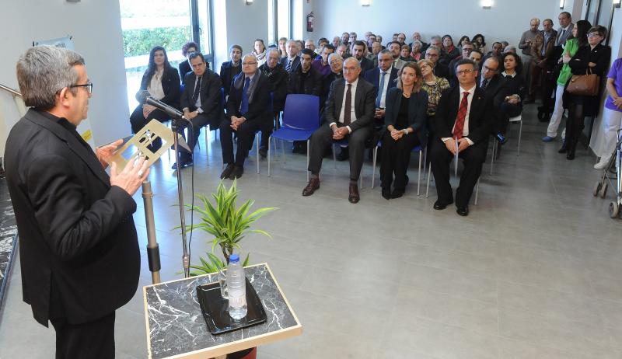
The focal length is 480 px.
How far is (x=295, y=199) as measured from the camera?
4691 mm

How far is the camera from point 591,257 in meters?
3.62

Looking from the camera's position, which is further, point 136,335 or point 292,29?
point 292,29

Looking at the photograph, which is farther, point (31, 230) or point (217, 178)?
point (217, 178)

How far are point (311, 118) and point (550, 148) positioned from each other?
3508 millimetres

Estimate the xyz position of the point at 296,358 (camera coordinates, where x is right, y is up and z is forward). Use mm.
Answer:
(-76, -946, 2512)

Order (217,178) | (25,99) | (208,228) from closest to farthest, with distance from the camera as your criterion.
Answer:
(25,99) → (208,228) → (217,178)

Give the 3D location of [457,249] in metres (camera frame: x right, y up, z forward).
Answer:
(1.15, -0.55, 3.73)

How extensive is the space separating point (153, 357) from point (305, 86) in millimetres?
4907

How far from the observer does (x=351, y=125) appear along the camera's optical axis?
495 centimetres

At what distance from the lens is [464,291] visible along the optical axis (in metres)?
3.15

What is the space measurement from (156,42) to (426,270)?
230 inches

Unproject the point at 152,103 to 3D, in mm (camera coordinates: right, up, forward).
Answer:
(-658, 315, 1979)

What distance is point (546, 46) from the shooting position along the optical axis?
9.77 metres

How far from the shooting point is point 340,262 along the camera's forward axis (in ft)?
11.5

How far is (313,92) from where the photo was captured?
601cm

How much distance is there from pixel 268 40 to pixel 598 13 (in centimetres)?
639

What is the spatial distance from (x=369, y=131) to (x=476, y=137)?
1.06 m

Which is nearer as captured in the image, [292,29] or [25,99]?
[25,99]

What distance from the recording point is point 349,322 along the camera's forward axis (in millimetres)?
2807

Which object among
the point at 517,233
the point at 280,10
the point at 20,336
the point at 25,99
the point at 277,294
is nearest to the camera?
the point at 25,99

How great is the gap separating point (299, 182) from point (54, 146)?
12.6 feet

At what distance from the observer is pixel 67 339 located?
1.65 m
